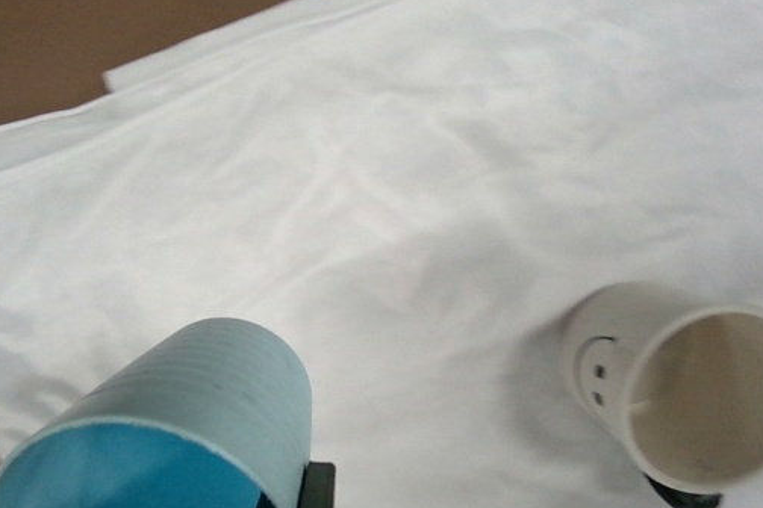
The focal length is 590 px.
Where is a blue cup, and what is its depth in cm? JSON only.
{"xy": [153, 454], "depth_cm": 20.8}
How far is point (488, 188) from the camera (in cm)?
33.6
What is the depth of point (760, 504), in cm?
36.9
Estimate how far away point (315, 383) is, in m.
0.34
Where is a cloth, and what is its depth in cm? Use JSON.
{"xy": [379, 189], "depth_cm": 33.2}
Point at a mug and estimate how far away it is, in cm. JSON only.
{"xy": [689, 387], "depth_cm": 34.4}
